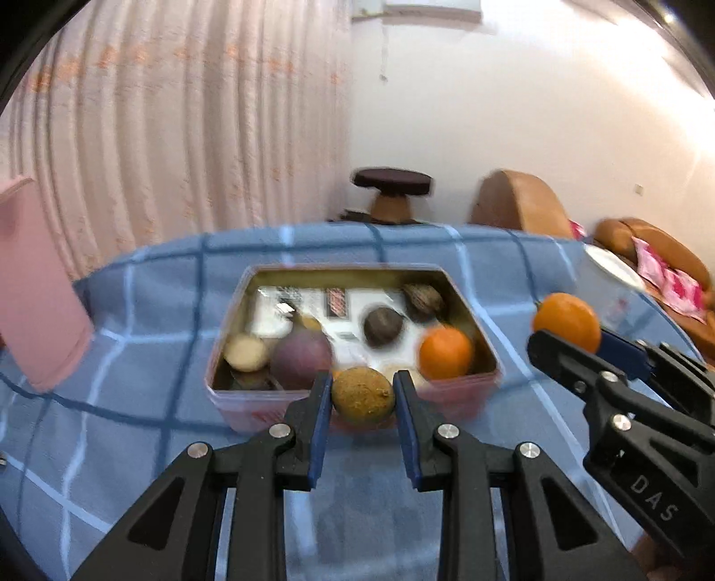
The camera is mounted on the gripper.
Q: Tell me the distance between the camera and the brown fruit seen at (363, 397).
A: Around 106 mm.
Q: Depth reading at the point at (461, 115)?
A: Around 1792 mm.
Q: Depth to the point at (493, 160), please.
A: Around 1935 mm.
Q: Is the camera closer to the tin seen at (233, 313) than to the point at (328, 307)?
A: Yes.
